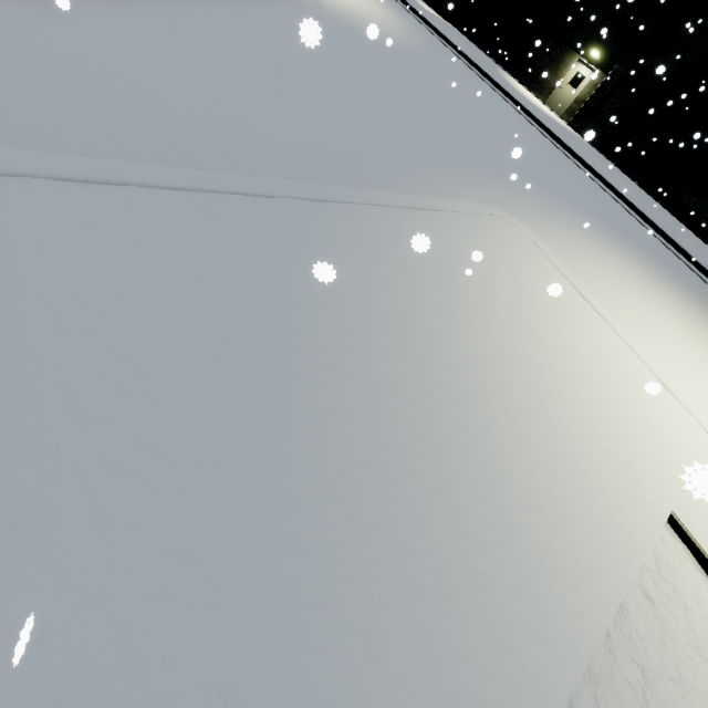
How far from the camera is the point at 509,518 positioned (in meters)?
2.93

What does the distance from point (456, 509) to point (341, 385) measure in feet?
4.36

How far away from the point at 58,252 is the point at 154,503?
1.96 meters

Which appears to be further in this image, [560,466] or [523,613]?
[560,466]

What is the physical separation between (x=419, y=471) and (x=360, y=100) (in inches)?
340

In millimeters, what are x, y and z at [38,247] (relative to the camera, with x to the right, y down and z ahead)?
(-2243, -758, 2514)

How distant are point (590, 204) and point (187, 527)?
1521 centimetres

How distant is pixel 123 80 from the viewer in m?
4.60

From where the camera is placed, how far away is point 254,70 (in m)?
6.58

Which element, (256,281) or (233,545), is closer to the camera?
(233,545)

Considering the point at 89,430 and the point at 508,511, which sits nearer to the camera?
the point at 89,430

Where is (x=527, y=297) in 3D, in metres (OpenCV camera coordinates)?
(2.65, -0.87, 5.43)

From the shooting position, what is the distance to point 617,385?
16.6ft

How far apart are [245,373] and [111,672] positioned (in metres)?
1.69

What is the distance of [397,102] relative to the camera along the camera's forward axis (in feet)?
30.7

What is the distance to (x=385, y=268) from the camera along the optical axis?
4223mm

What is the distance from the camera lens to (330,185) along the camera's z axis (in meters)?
4.72

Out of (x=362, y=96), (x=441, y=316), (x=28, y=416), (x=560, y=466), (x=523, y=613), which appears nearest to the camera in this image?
(x=28, y=416)

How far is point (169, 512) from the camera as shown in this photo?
197 cm

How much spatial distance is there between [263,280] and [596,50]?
27.3 meters

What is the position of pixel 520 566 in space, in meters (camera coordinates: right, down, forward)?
(1.27, 1.63, 2.71)

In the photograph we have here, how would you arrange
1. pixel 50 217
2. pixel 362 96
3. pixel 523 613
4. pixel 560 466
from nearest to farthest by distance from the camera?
pixel 523 613 → pixel 50 217 → pixel 560 466 → pixel 362 96

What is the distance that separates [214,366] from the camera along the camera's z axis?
2576 millimetres
